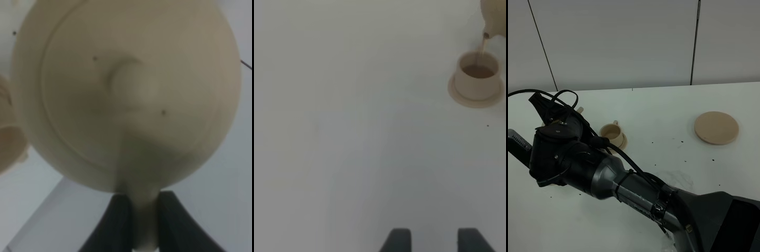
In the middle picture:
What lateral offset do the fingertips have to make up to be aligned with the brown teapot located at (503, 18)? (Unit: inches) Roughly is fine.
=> 4 inches to the right, roughly.
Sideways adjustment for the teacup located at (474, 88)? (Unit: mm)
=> I'd say 69 millimetres to the right.
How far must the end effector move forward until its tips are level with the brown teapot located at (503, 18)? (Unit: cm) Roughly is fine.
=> Estimated 31 centimetres.
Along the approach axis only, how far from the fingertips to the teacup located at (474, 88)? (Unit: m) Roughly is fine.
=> 0.32 metres forward.
